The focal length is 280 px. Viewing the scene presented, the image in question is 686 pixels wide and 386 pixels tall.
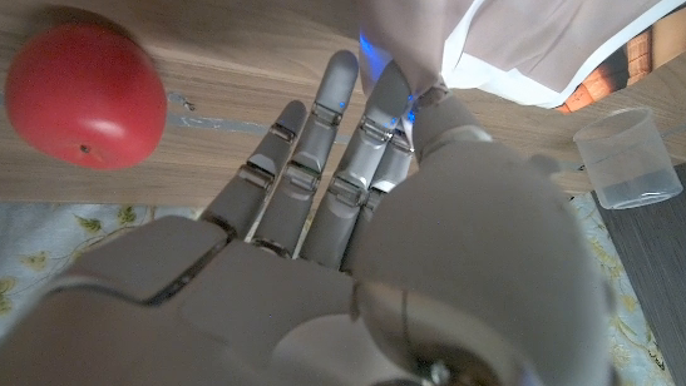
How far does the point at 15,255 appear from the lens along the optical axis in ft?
1.262

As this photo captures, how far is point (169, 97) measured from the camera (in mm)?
229

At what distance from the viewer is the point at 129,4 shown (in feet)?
0.517

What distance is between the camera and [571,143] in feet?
1.310

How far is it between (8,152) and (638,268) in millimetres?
2023

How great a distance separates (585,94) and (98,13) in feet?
1.176

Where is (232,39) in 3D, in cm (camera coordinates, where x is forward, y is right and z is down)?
(18.6, -7.4, -9.5)

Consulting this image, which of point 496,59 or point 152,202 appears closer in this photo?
point 496,59

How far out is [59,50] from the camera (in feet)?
0.468

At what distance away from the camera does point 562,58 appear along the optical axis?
20.4 cm

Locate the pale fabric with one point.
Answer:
(457, 24)

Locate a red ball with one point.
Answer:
(84, 88)

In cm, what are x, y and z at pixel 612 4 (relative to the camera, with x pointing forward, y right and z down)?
(17.8, 16.8, -10.9)

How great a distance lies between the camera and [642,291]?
1.283m

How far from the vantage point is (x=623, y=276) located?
73.1 cm

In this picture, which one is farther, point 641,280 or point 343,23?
point 641,280

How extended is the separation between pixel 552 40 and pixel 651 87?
0.664 ft

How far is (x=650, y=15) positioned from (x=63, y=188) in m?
0.611

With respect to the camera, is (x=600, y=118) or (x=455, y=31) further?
(x=600, y=118)
